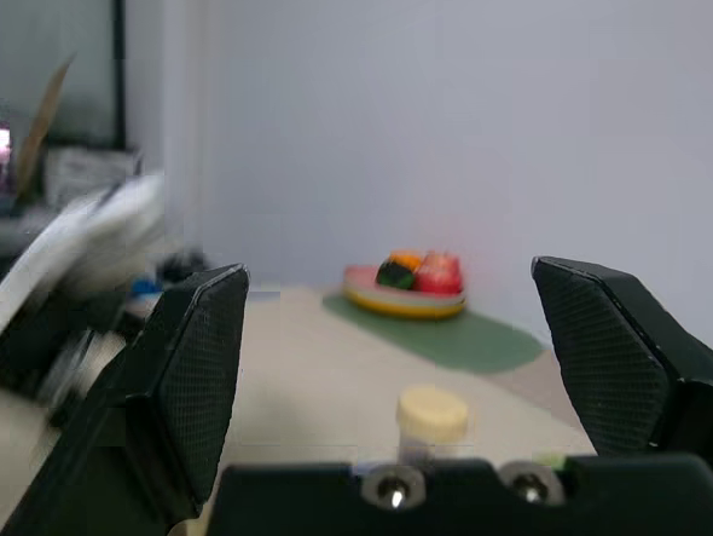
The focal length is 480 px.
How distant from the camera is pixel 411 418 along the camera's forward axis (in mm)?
220

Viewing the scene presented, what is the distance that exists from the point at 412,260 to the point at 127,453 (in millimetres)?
752

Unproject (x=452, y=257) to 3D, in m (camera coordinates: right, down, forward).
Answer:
(0.155, -0.017, 0.771)

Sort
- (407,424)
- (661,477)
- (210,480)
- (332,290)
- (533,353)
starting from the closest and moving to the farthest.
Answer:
(661,477) → (210,480) → (407,424) → (533,353) → (332,290)

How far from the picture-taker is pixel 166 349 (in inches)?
2.57

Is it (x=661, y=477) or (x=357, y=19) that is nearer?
(x=661, y=477)

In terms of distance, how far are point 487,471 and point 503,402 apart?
18.31 inches

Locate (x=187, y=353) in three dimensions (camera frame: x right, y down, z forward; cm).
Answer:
(-2.5, 1.3, 6.9)

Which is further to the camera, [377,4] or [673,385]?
[377,4]

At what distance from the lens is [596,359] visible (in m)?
0.078

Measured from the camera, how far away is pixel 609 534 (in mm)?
41

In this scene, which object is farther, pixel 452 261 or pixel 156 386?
pixel 452 261

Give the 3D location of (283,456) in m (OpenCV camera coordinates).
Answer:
(-0.055, 0.143, 0.359)

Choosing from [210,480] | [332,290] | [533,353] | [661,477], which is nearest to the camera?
[661,477]

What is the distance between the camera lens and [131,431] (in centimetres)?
6.1

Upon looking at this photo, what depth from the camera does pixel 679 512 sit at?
1.68 inches

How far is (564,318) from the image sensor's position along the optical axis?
0.090m

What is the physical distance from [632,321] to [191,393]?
65 millimetres

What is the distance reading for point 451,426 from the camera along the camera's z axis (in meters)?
0.216

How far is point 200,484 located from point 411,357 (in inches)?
20.38

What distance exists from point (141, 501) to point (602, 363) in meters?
0.071

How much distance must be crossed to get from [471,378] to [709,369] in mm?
489

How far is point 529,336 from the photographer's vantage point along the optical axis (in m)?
0.687
